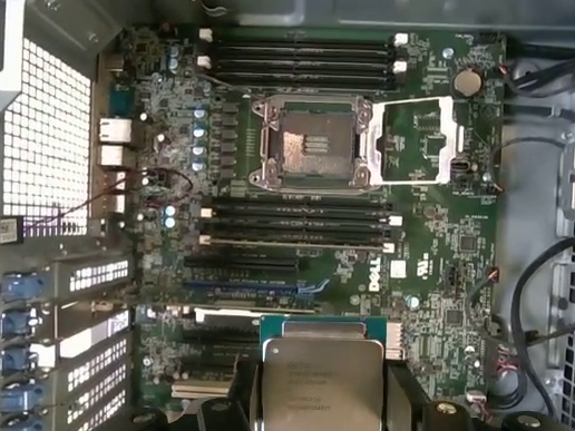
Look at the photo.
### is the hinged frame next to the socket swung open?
Yes, it's swung open to the right of the socket.

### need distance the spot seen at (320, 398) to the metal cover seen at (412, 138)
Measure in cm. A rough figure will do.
25

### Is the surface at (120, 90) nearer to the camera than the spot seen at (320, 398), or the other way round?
spot seen at (320, 398)

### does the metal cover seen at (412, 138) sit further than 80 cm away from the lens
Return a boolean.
false

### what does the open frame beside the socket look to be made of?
Bare, shiny metal

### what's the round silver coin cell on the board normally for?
It keeps the clock and BIOS settings powered when the machine is off.

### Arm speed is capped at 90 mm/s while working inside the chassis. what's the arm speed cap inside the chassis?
90 mm/s

